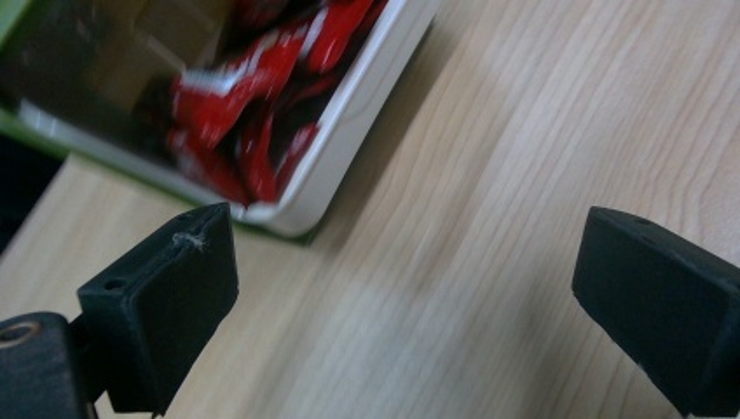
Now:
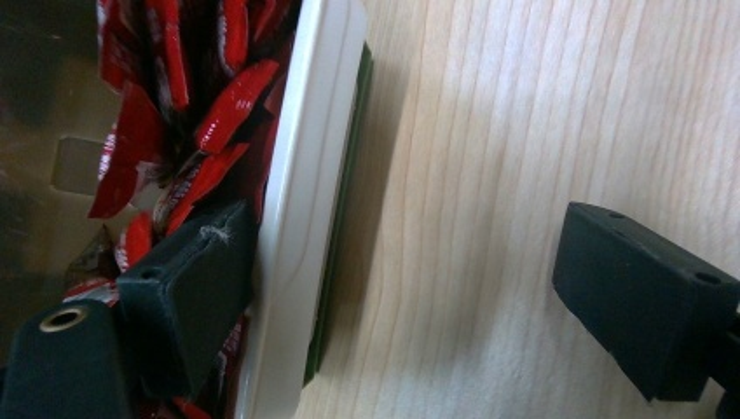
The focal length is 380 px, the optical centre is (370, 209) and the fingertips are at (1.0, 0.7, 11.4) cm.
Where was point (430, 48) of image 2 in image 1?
[482, 25]
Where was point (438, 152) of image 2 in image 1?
[464, 100]
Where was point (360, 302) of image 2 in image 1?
[365, 197]
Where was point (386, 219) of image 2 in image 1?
[408, 137]
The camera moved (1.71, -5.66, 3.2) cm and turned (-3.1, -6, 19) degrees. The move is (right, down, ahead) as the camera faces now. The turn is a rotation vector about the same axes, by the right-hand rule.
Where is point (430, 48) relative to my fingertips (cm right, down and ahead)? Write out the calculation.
Match in image 1: (482, 25)
Lens distortion: small
Without the rotation = (482, 25) rotated by (3.1, 6, -19) degrees = (455, -42)
Disparity in y = -42 − 48 = -90 px
Pixels from centre = -42 − 209 = -251 px
Depth = (focal length × move down − pixels from centre × move ahead) ÷ disparity = (380 × (-5.66) − (-251) × 3.2) ÷ (-90) = (-2150.8 − (-803.2)) ÷ (-90) = -1347.6 ÷ (-90) = 15.0 cm
Right of the camera = (x − centre x) × depth ÷ focal length = (430 − 370) × 15.0 ÷ 380 = 2.4 cm
Down from the camera = (y − centre y) × depth ÷ focal length = (48 − 209) × 15.0 ÷ 380 = -6.4 cm
Offset = (right, down, depth) − fingertips = (2.4, -6.4, 15.0) − (1.0, 0.7, 11.4) = (1.4, -7.1, 3.6) cm
Would the fingertips close on that exact spot? no
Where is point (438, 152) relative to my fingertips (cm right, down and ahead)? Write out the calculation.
Match in image 1: (464, 100)
Lens distortion: small
Without the rotation = (464, 100) rotated by (3.1, 6, -19) degrees = (462, 42)
Disparity in y = 42 − 152 = -110 px
Pixels from centre = 42 − 209 = -167 px
Depth = (focal length × move down − pixels from centre × move ahead) ÷ disparity = (380 × (-5.66) − (-167) × 3.2) ÷ (-110) = (-2150.8 − (-534.4)) ÷ (-110) = -1616.4 ÷ (-110) = 14.7 cm
Right of the camera = (x − centre x) × depth ÷ focal length = (438 − 370) × 14.7 ÷ 380 = 2.6 cm
Down from the camera = (y − centre y) × depth ÷ focal length = (152 − 209) × 14.7 ÷ 380 = -2.2 cm
Offset = (right, down, depth) − fingertips = (2.6, -2.2, 14.7) − (1.0, 0.7, 11.4) = (1.6, -2.9, 3.3) cm
Would the fingertips close on that exact spot? no
